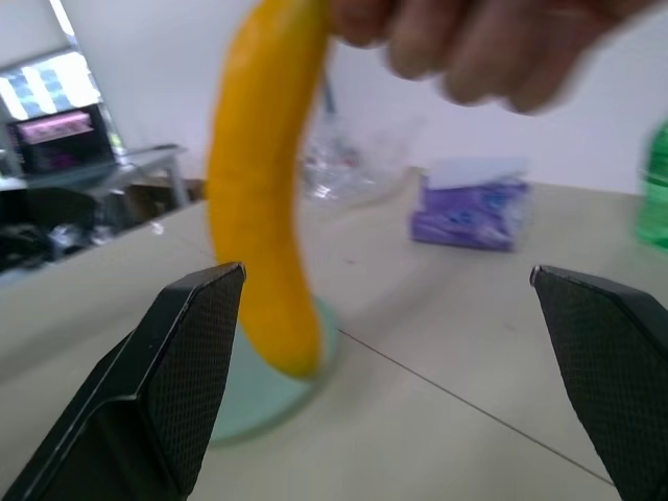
Prompt: Can you tell how far the point at <561, 70> is from the camera? [inches] A rough figure will do. Leave out the unit.
Response: 5

Prompt: What depth does the camera see the point at <485, 414> at? [inches] A rough figure will do. Leave out the unit.
Response: 11

Prompt: How far is the point at <233, 427> beyond the point at <246, 67> as seen from the camera? [inches] A rough figure will do. Leave out the unit.
Response: 6

